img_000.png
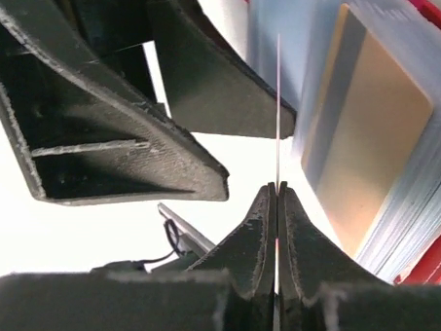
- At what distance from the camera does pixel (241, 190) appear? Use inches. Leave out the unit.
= 13.6
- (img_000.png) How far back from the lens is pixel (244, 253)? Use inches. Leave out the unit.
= 3.4
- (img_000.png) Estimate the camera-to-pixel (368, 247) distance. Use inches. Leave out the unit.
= 6.0
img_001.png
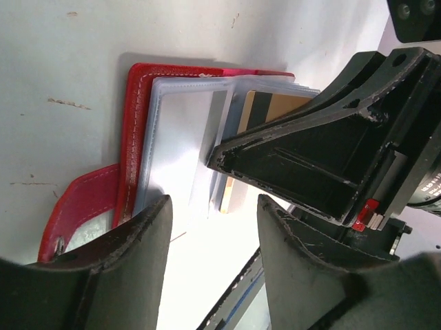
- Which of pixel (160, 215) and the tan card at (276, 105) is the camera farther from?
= tan card at (276, 105)
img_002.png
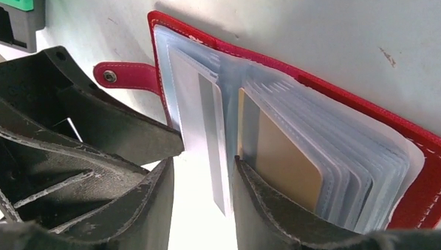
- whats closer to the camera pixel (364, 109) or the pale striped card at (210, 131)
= pixel (364, 109)
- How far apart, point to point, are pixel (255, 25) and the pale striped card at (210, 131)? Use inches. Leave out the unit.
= 2.4
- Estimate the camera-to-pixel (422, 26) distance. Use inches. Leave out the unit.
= 3.2
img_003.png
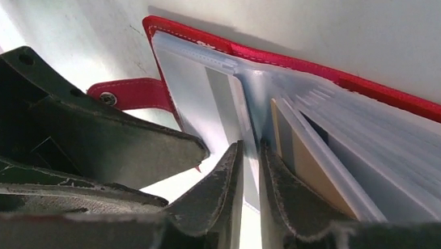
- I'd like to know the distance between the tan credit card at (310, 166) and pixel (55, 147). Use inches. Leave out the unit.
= 6.3
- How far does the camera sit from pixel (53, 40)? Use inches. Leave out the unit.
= 12.8
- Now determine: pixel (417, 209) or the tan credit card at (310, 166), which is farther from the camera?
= tan credit card at (310, 166)
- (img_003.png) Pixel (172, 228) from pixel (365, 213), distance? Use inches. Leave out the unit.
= 2.5
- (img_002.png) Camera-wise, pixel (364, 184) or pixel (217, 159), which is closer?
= pixel (364, 184)
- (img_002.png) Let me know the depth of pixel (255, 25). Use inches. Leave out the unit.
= 5.0
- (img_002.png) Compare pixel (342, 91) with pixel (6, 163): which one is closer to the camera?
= pixel (342, 91)
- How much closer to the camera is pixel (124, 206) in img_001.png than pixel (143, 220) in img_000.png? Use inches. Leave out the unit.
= 29.1
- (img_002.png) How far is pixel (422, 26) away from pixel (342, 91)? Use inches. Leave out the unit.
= 1.2
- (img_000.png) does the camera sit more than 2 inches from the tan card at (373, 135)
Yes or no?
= yes
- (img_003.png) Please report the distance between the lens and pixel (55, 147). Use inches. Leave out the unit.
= 8.1
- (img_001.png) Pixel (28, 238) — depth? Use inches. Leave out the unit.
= 4.0
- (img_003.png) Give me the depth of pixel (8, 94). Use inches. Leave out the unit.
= 7.8
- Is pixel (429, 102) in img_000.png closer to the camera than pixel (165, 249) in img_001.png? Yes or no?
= yes
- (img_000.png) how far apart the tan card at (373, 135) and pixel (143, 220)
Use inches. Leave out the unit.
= 30.5
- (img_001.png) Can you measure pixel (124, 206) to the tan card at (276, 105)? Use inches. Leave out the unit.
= 4.2
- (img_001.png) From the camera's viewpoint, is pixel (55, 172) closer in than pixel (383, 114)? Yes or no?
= yes
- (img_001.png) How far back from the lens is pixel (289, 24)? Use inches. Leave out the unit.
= 8.1
